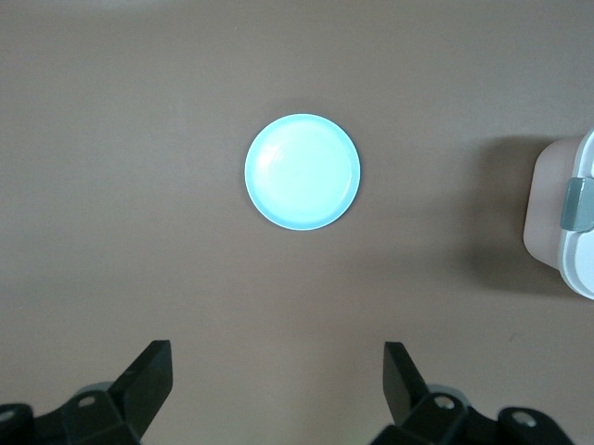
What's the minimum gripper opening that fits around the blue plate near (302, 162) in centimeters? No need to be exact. 18 cm
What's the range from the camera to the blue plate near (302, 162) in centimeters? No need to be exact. 58 cm
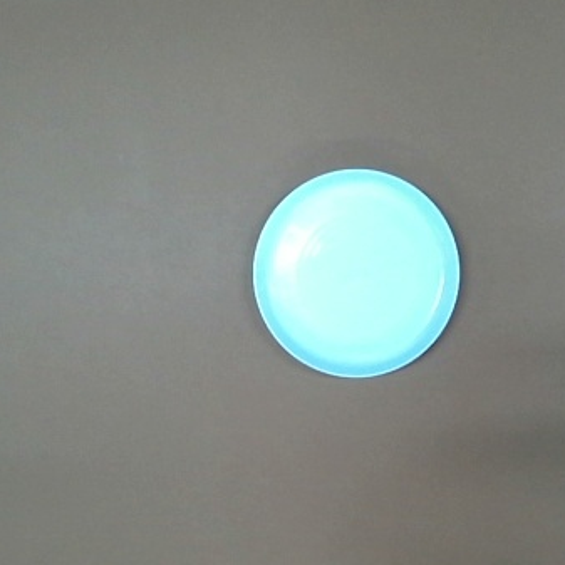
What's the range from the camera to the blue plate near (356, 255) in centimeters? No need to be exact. 59 cm
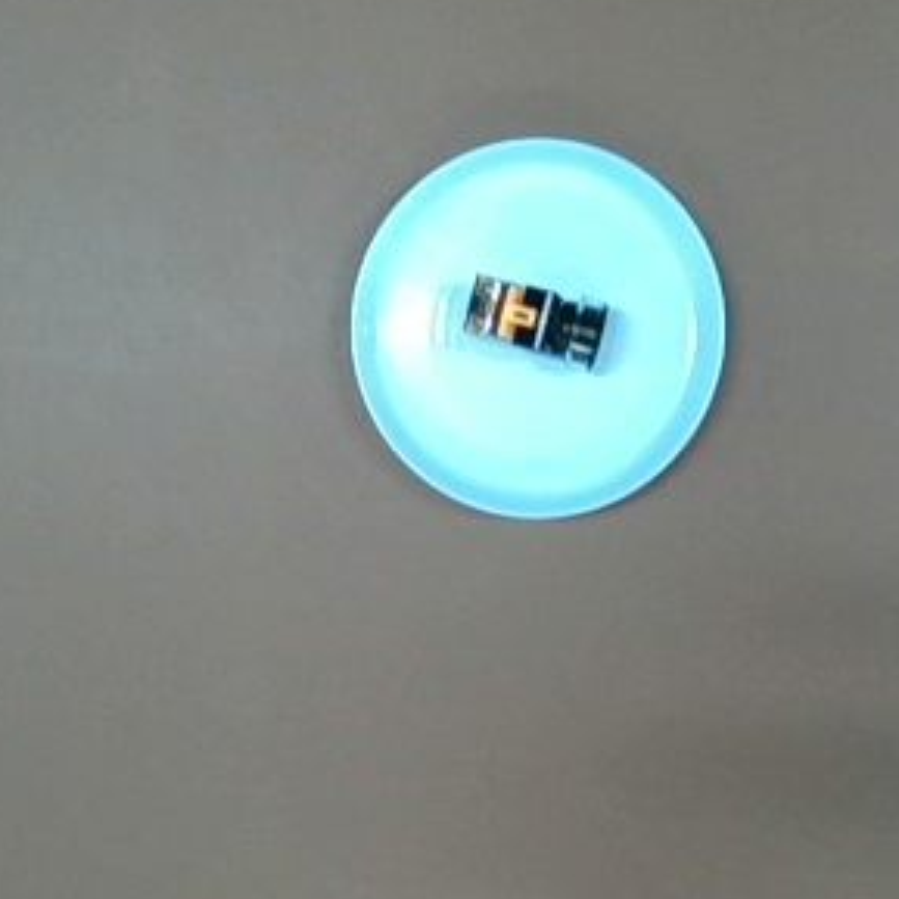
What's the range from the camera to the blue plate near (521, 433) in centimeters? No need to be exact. 62 cm
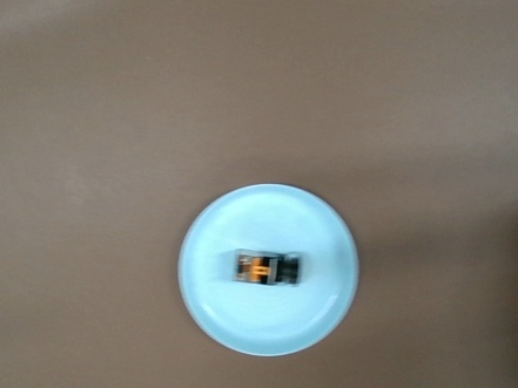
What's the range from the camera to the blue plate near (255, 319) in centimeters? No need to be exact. 50 cm
